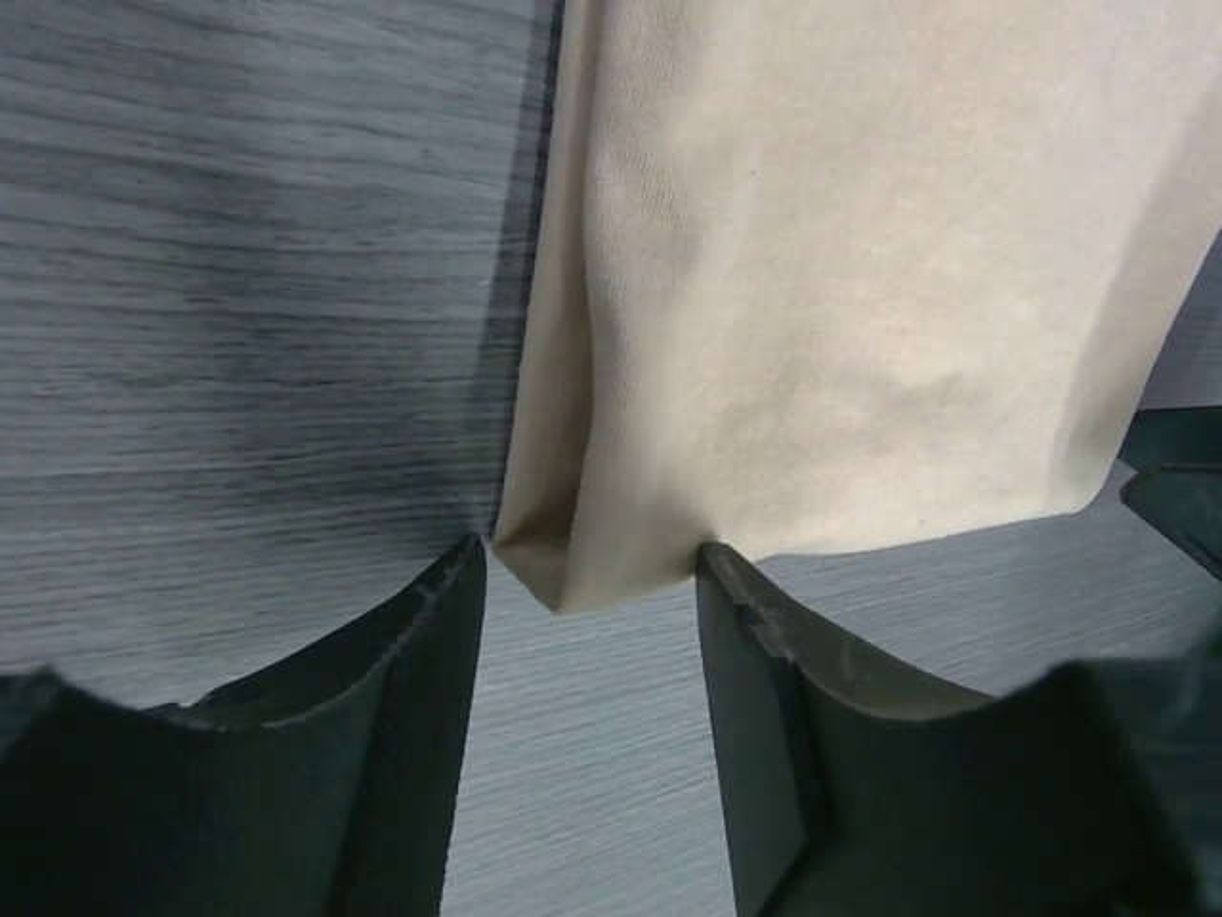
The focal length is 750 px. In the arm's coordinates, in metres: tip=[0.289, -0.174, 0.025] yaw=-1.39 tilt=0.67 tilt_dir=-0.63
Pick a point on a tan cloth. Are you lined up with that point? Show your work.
Tan cloth: pixel (871, 249)
Going straight down, the gripper lands at: (595, 554)
Offset right in the image ≈ 0.064 m
Offset up in the image ≈ 0.054 m
Image right, in the arm's axes = (cos(yaw), sin(yaw)) = (cos(-1.39), sin(-1.39)) = (0.180, -0.984)
Image up, in the arm's axes = (-sin(yaw), cos(yaw)) = (0.984, 0.180)
Move = offset right · image right + offset up · image up = 0.064 · (0.180, -0.984) + 0.054 · (0.984, 0.180) = (0.065, -0.053) m
Goal = tip + move = (0.289, -0.174) + (0.065, -0.053) = (0.354, -0.227) m
Distance to move = √(0.065² + (-0.053)²) = 0.084 m
Lined up (within 0.02 m)? 0.084 ≥ 0.02, so no
